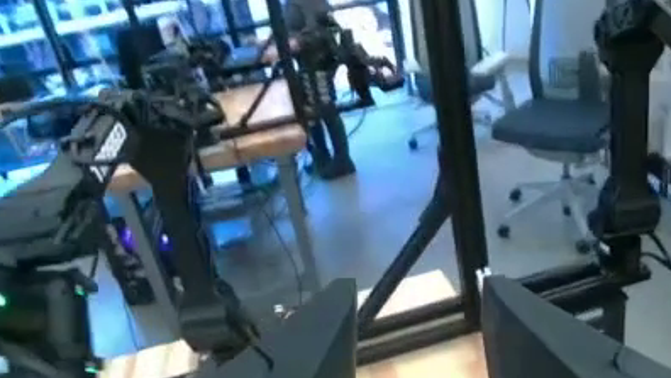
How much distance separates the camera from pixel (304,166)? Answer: Roughly 3.653 meters from the viewpoint.
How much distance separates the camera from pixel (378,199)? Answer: Roughly 3.226 meters from the viewpoint.
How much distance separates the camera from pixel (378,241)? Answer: Roughly 2.790 meters from the viewpoint.
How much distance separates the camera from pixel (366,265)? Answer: Roughly 2.613 meters from the viewpoint.
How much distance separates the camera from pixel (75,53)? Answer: Roughly 4.421 meters from the viewpoint.
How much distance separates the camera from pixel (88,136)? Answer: Roughly 0.538 meters from the viewpoint.
